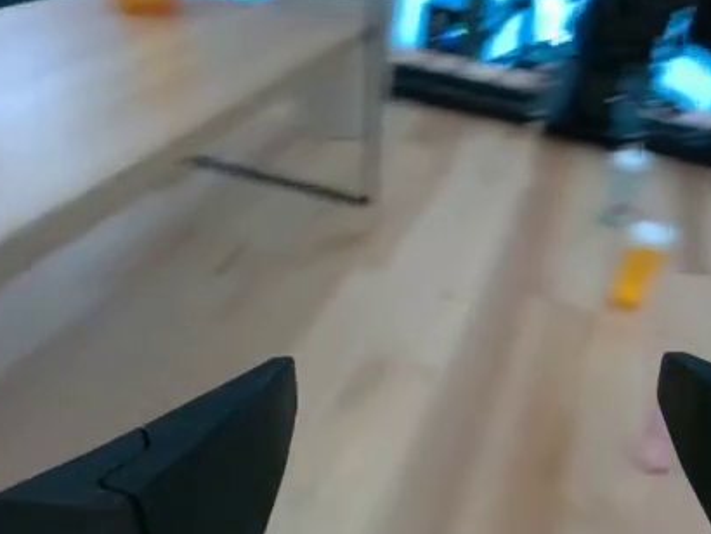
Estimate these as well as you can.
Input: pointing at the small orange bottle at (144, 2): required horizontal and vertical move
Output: Slide 0.188 m to the left and 0.102 m up.
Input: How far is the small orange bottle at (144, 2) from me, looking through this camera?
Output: Estimated at 0.350 m.
